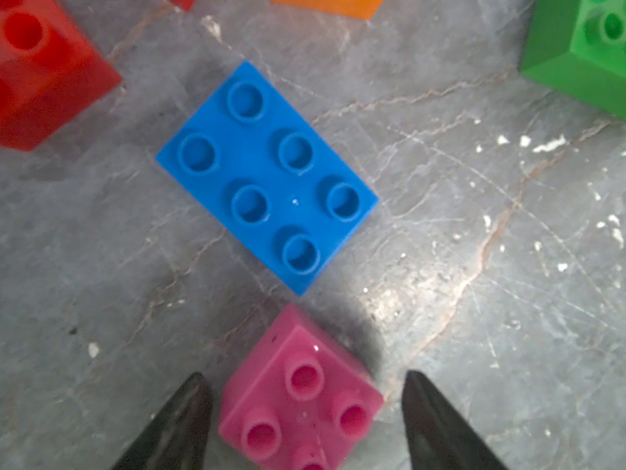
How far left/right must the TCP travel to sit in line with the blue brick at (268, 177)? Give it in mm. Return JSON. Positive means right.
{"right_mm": -9}
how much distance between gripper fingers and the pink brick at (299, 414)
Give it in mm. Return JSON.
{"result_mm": 12}
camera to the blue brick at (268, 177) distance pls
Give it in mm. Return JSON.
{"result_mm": 82}
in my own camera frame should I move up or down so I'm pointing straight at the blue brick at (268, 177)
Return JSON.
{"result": "up"}
